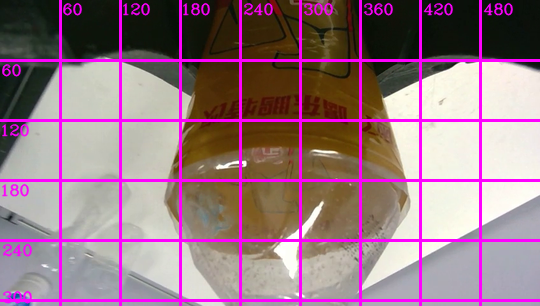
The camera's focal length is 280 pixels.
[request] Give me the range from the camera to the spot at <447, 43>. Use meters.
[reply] That's 0.051 metres.
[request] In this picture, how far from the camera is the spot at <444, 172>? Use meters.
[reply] It's about 0.454 metres away.
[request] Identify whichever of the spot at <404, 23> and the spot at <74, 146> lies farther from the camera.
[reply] The spot at <74, 146> is the farther one.
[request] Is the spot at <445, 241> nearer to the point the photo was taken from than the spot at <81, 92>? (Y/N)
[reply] N
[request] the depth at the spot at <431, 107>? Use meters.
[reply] 0.397 metres from the camera.
